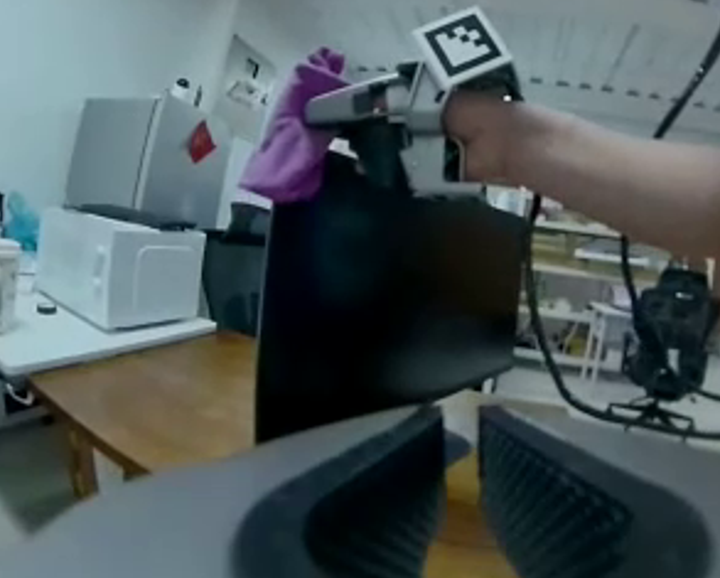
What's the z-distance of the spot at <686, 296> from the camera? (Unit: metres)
1.70 metres

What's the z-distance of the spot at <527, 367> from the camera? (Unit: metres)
2.97 metres

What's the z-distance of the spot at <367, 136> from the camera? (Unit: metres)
0.33 metres

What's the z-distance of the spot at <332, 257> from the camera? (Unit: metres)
0.42 metres

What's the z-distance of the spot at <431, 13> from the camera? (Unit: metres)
2.24 metres

